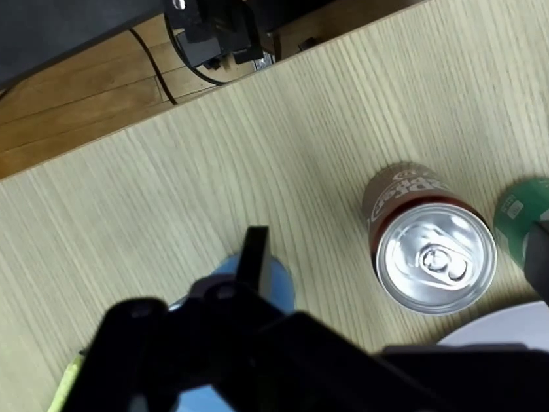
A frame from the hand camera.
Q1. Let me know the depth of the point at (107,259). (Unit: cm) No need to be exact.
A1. 35 centimetres from the camera.

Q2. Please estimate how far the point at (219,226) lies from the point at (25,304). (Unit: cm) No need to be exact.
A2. I get 16 centimetres.

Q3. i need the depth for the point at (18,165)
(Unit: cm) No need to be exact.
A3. 127 centimetres.

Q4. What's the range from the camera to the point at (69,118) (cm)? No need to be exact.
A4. It's roughly 122 centimetres from the lens.

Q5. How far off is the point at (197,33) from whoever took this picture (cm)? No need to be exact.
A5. 26 centimetres.

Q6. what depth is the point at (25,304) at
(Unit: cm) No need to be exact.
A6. It's roughly 37 centimetres from the lens.

